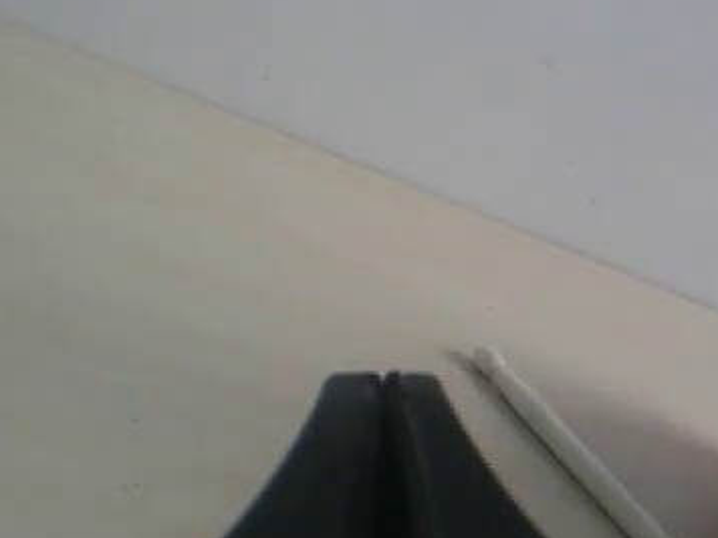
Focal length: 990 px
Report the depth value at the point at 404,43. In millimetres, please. 654 mm
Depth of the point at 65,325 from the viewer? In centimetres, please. 44 cm
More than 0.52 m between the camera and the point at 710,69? yes
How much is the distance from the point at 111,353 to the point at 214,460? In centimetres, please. 7 cm
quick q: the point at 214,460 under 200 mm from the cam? no
